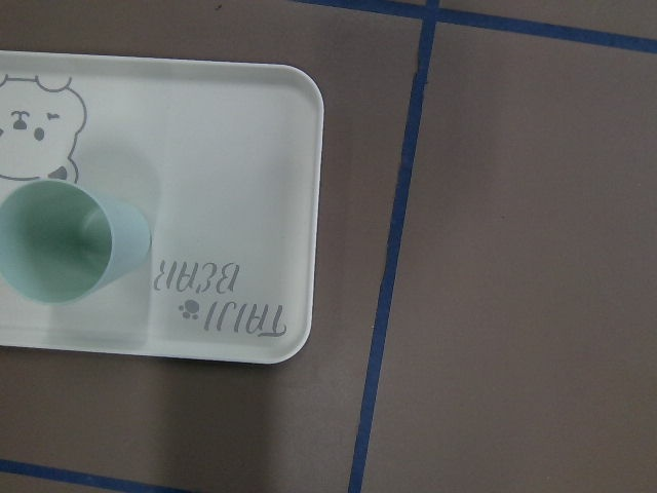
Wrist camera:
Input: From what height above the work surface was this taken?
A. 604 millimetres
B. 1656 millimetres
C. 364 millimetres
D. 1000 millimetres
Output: C.
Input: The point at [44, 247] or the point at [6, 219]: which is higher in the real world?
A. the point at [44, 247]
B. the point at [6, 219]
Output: B.
